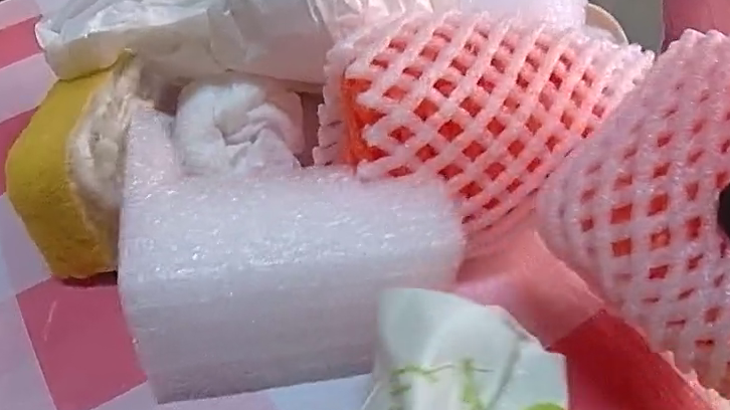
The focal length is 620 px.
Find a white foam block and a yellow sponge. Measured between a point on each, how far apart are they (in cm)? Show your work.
White foam block: pixel (251, 284), depth: about 13.7 cm
Yellow sponge: pixel (44, 198), depth: about 15.3 cm
Difference across the image: about 7.1 cm
Depth difference = 15.3 - 13.7 = 1.6 cm
Distance = sqrt(difference across the image^2 + depth difference^2) = sqrt(7.1^2 + 1.6^2) = 7.3 cm
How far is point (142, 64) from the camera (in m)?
0.18
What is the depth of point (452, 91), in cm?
16.1
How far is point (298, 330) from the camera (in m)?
0.15
